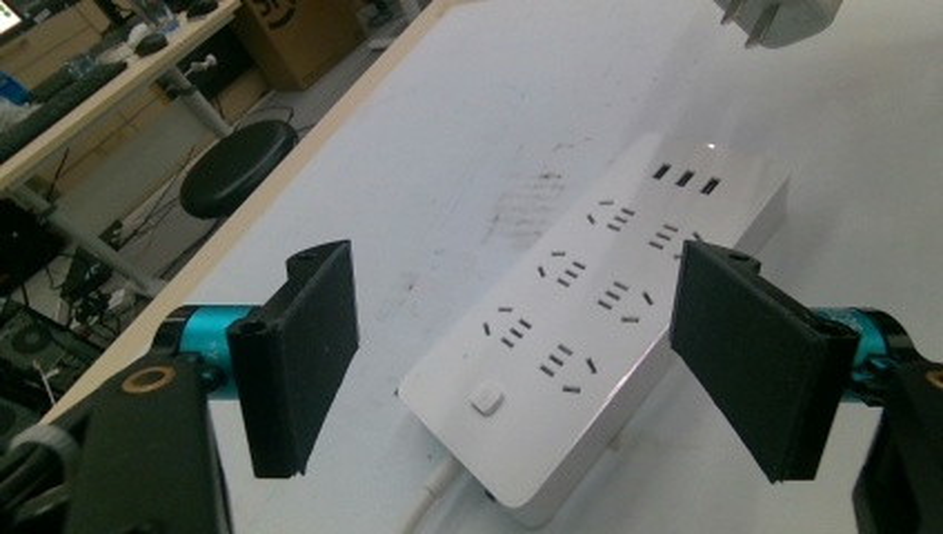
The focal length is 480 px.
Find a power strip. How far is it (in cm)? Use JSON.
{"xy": [525, 390], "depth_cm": 21.1}
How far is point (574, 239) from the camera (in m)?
0.26
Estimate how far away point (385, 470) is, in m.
0.24
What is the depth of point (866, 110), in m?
0.28
